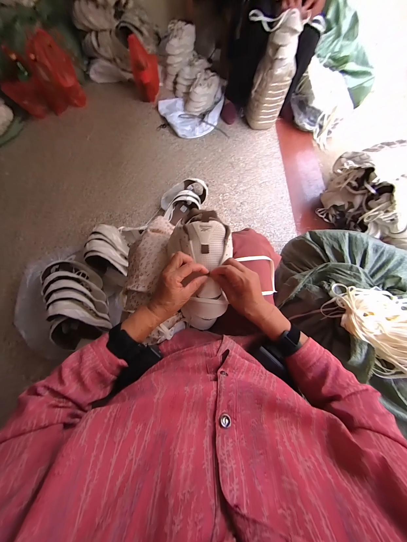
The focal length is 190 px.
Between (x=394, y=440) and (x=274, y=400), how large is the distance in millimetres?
158

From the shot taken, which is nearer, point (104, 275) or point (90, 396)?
point (90, 396)

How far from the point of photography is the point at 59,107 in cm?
115.1

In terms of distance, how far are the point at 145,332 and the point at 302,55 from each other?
1.431m

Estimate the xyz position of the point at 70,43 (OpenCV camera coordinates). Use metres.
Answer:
(-0.824, -1.406, 1.169)

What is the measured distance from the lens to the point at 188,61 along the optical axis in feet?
3.863

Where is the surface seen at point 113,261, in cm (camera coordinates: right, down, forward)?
(-35.9, -4.0, 75.1)

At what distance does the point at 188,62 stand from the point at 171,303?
5.255 ft

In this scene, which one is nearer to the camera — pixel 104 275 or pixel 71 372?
pixel 71 372

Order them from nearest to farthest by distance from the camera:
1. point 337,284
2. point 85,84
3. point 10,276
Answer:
point 337,284
point 10,276
point 85,84

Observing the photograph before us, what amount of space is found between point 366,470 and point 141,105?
174.5 centimetres

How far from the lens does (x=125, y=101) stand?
4.102 feet

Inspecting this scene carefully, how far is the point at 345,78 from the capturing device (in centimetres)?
124.5

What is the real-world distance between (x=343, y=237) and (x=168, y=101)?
4.359 ft

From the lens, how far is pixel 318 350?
0.324 metres

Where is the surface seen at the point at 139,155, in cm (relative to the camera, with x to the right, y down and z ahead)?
(-36.7, -66.2, 108.6)

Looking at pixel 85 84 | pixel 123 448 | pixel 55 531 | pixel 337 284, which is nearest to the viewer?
pixel 55 531

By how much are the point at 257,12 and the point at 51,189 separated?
49.11 inches

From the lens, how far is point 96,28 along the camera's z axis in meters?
1.153

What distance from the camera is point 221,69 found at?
129.0 cm

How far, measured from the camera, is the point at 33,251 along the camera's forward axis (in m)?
0.841

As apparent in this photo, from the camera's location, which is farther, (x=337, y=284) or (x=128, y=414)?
(x=337, y=284)

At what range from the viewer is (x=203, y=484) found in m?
0.152
